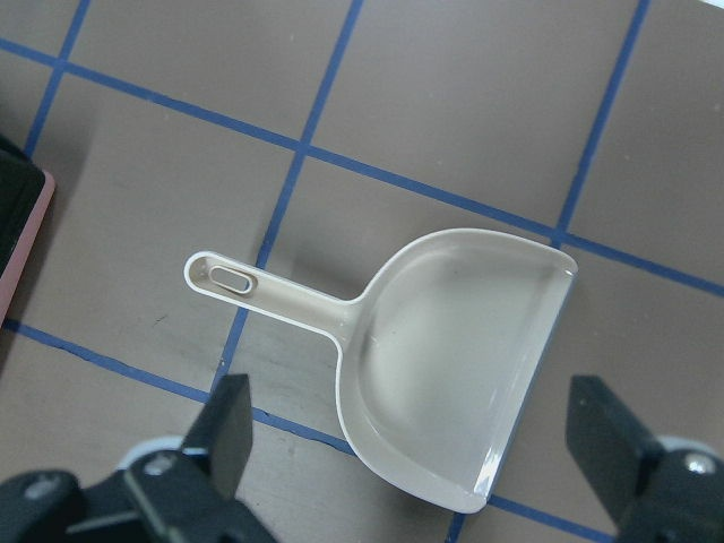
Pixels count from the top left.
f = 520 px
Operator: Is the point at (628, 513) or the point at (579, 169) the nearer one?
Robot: The point at (628, 513) is closest.
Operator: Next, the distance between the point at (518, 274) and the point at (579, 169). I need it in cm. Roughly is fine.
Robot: Close to 11 cm.
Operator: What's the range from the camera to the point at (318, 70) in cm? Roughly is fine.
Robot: About 48 cm from the camera.
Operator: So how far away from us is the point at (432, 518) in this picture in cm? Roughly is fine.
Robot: It's about 45 cm away.
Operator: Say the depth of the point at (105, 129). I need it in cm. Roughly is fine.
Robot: 48 cm.
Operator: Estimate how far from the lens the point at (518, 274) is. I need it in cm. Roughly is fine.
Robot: It's about 46 cm away.
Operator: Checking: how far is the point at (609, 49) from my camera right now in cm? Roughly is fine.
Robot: Somewhere near 48 cm.
